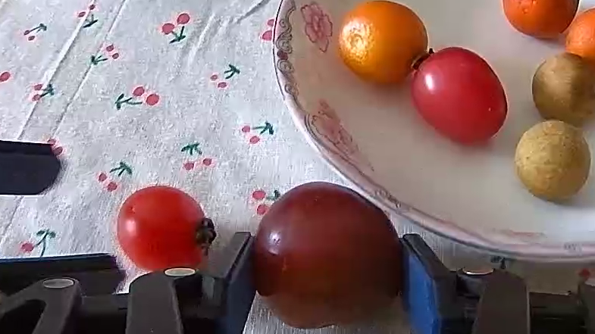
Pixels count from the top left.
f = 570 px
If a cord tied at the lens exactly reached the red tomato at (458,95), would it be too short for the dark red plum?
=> No
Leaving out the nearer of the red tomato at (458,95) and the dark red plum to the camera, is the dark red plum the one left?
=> No
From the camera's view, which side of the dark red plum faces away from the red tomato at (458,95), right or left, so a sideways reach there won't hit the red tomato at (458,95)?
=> Left
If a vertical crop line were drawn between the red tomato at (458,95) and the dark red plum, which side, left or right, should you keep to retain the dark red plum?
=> Left
